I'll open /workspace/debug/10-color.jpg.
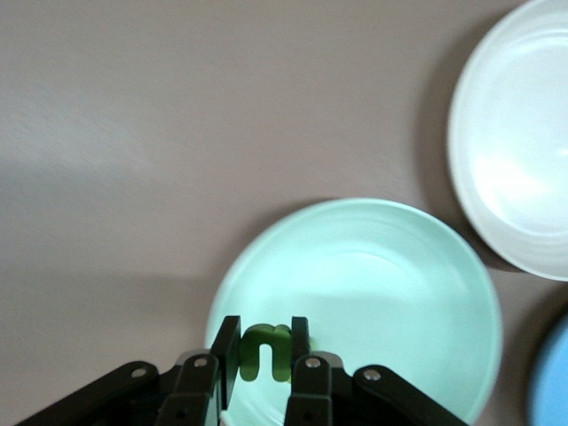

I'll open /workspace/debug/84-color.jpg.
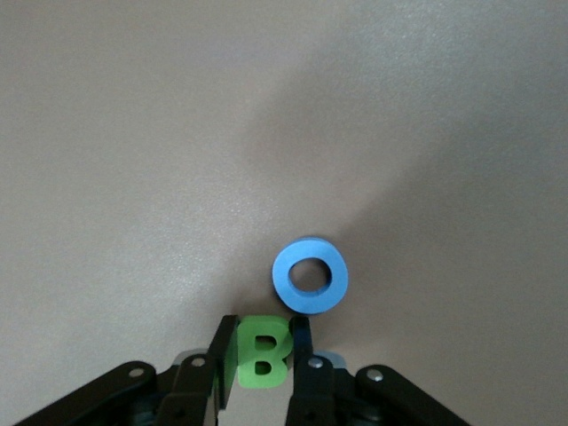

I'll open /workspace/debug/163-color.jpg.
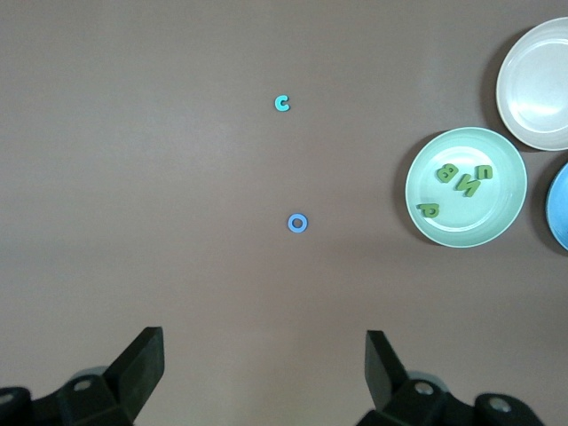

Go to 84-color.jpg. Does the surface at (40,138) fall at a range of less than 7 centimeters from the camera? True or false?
False.
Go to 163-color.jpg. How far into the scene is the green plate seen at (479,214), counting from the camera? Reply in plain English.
58.6 centimeters or so.
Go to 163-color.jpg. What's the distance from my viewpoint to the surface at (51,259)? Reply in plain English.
Close to 62.1 centimeters.
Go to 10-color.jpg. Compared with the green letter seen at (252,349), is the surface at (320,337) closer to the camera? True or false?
False.
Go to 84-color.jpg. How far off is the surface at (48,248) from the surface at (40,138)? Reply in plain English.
5.2 centimeters or so.
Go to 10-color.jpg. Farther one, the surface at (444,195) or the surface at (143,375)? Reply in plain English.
The surface at (444,195), it's more distant.
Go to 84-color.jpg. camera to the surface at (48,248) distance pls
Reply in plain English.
About 16.4 centimeters.
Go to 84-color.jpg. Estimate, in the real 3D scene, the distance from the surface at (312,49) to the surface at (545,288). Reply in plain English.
roughly 14.5 centimeters
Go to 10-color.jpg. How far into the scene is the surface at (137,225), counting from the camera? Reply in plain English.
The depth is 23.1 centimeters.
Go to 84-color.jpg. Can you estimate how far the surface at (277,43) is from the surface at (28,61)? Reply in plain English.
Best guess: 11.4 centimeters.
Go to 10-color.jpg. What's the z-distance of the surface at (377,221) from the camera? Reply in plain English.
Estimated at 23.5 centimeters.
